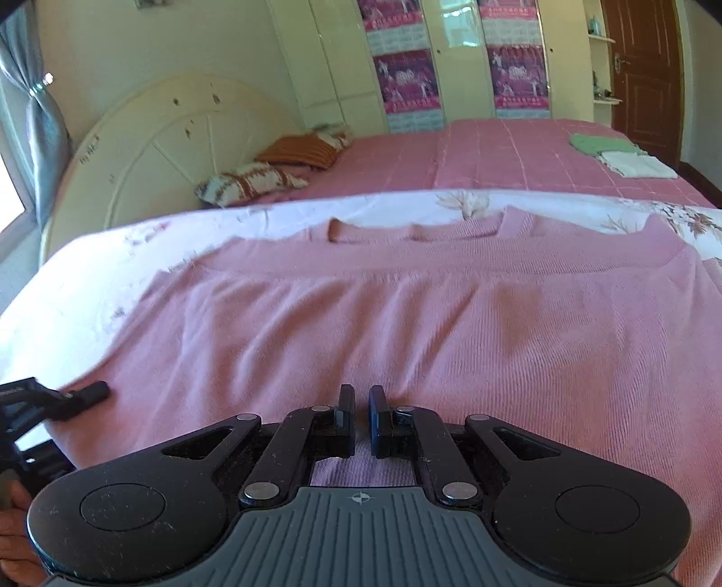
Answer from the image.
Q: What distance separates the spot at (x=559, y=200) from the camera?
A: 10.6 inches.
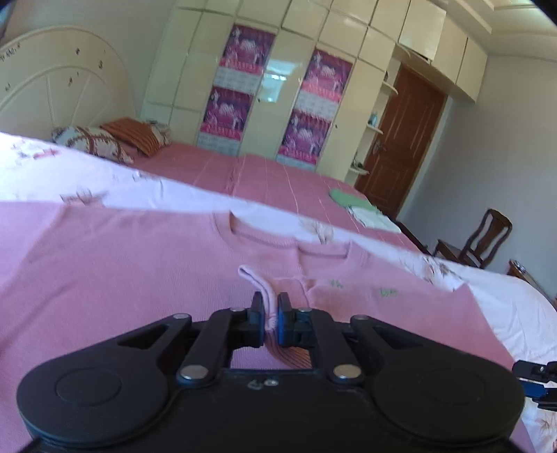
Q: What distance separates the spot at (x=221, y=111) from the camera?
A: 79.9 inches.
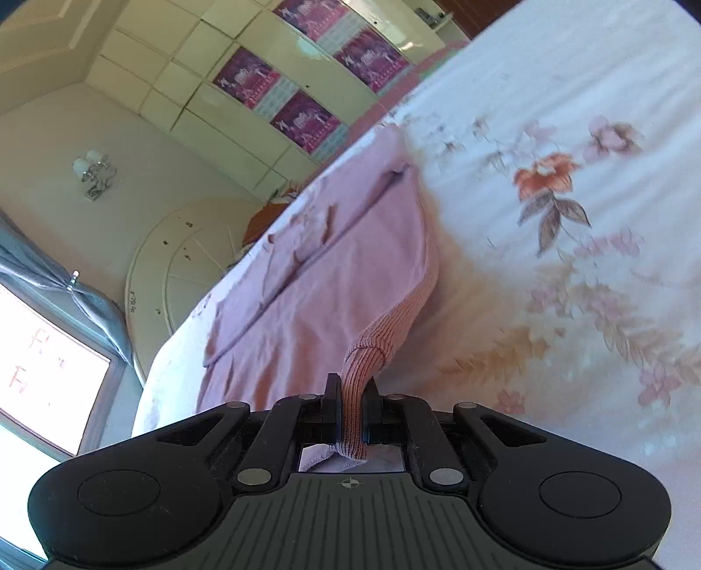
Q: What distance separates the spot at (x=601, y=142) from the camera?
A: 6.6 inches.
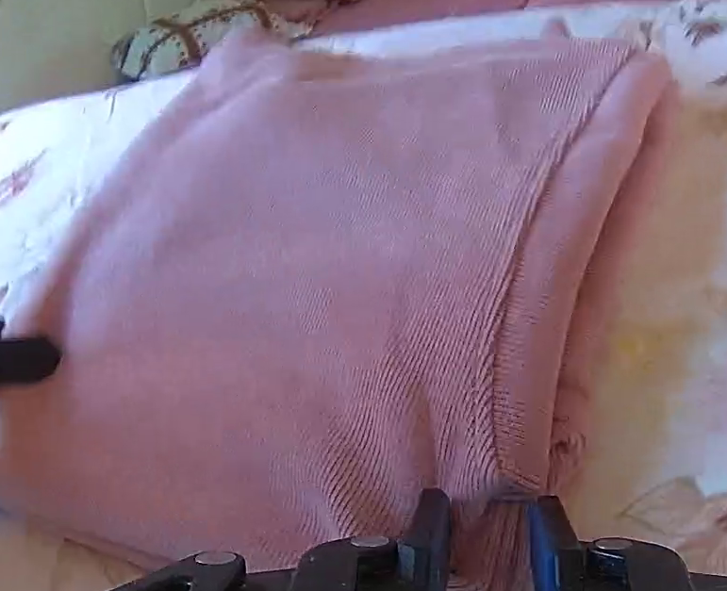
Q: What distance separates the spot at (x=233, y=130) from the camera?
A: 10.5 inches.
